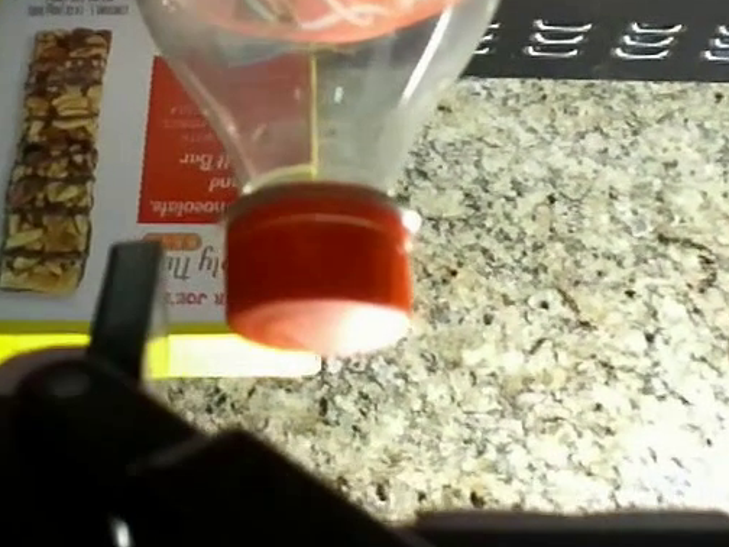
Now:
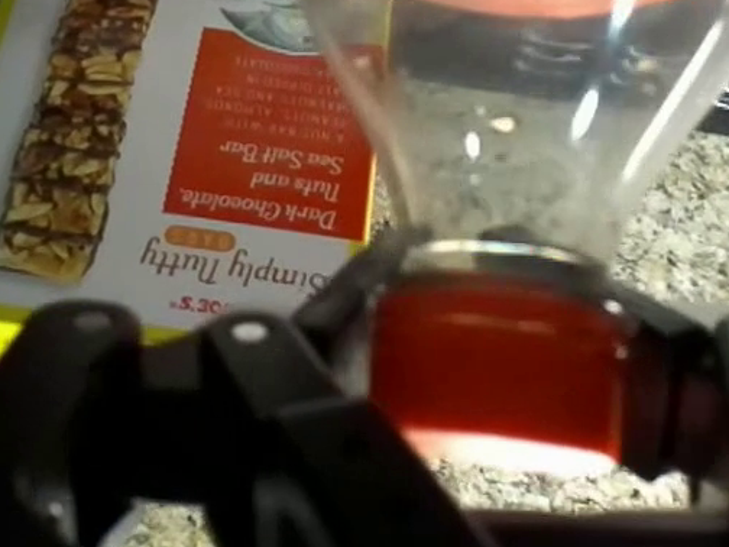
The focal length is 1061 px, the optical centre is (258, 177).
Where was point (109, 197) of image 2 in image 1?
[90, 216]
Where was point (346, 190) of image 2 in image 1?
hidden
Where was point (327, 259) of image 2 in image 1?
hidden
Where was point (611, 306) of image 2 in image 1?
moved
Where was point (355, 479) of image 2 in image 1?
on the gripper
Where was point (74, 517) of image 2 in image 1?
on the gripper
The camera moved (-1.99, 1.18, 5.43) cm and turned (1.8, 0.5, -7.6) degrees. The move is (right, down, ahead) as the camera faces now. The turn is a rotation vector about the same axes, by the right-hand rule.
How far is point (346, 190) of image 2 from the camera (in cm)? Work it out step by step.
Match in image 1: hidden, so can't triangulate
Depth by eye ≈ 33.5 cm
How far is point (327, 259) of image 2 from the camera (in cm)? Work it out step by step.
Match in image 1: hidden, so can't triangulate
Depth by eye ≈ 32.2 cm
